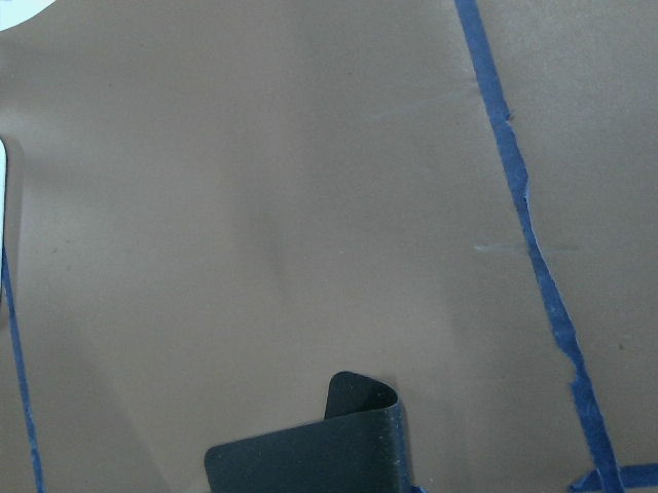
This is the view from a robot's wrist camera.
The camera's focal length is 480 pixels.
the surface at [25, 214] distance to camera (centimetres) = 39.6
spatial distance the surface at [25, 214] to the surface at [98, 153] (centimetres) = 9.5
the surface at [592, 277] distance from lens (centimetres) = 22.6
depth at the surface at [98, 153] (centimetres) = 36.3
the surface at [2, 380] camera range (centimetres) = 40.2
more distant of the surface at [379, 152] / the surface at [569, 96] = surface at [379, 152]
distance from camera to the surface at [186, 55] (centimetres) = 33.0
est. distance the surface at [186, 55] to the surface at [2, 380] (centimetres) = 31.3
